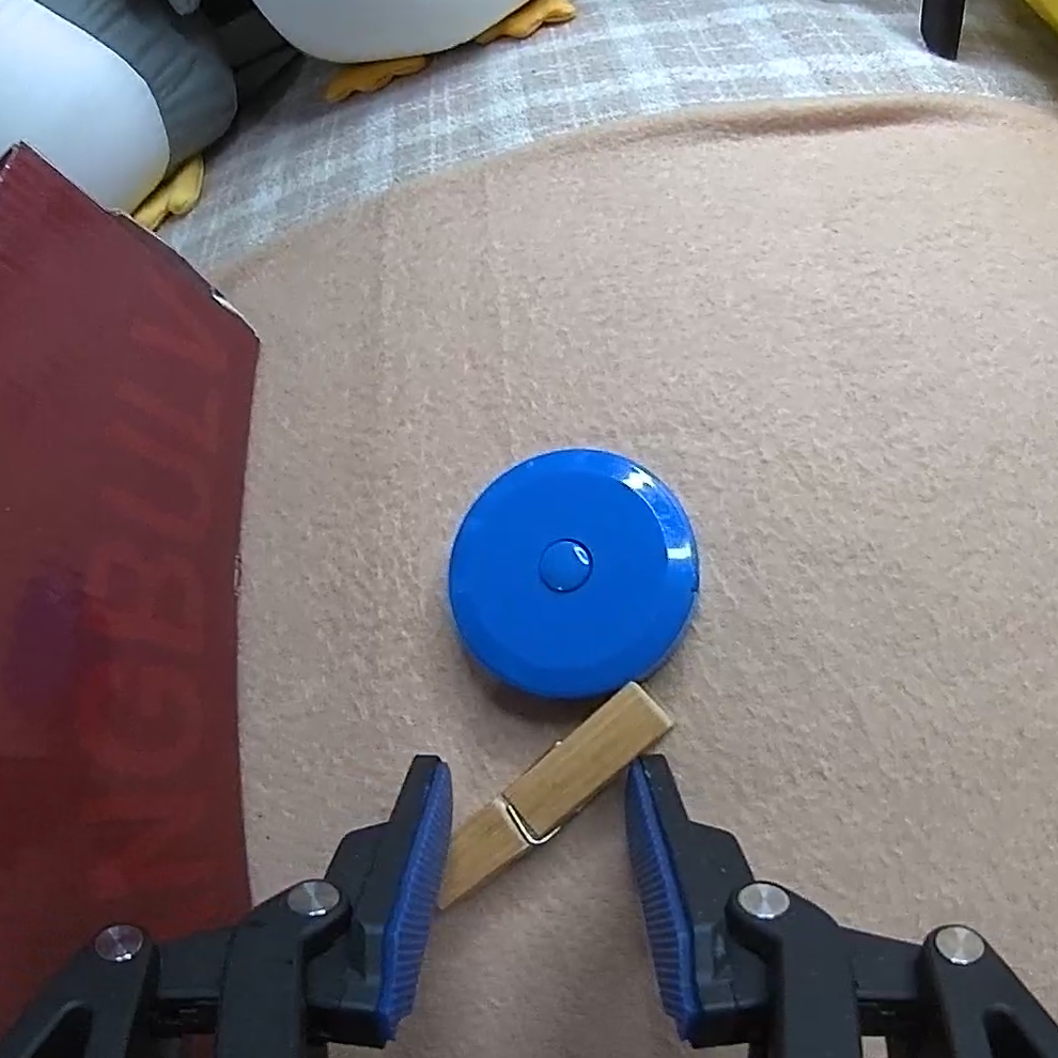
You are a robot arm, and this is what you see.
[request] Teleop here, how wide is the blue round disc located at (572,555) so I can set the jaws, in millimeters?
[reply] 49
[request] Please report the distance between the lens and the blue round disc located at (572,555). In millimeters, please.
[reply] 126
